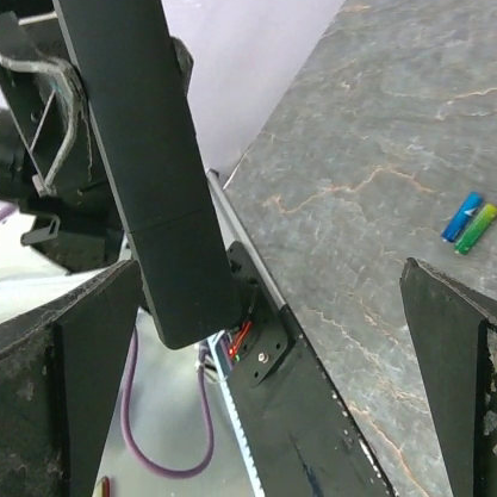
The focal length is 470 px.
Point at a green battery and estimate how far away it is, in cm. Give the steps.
Position in the image: (483, 219)
Edge pixels: (457, 252), (494, 205)
Size in pixels = sqrt((494 - 457)**2 + (252 - 205)**2) = 60 px
Real size ~ 4.4 cm
Depth = focal length * real size / size in pixels = 470 * 4.4 / 60 = 34.5 cm
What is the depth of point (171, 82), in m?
0.181
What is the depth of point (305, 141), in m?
0.597
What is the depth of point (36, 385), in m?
0.085
